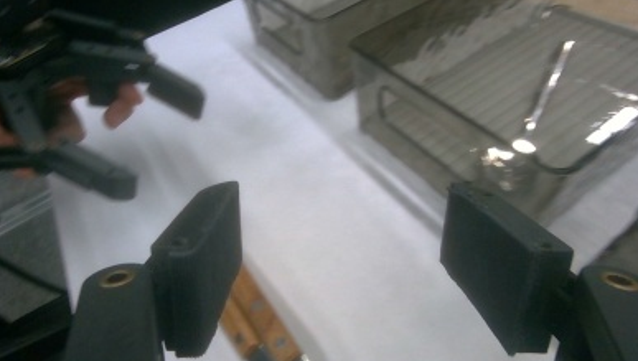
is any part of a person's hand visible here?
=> yes, some fingers show at the left edge.
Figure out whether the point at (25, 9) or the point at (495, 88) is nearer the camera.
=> the point at (25, 9)
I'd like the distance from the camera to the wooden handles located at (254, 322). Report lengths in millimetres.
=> 193mm
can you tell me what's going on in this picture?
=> a gripper is held over a white surface with smoky clear plastic bins, some brown wooden pieces, and a second gripper near a hand on the left.
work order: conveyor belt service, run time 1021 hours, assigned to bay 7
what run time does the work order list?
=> the run time listed is 1021 hours.
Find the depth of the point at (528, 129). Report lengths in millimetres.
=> 271mm
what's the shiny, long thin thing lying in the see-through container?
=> it looks like a metal utensil, maybe a spoon.
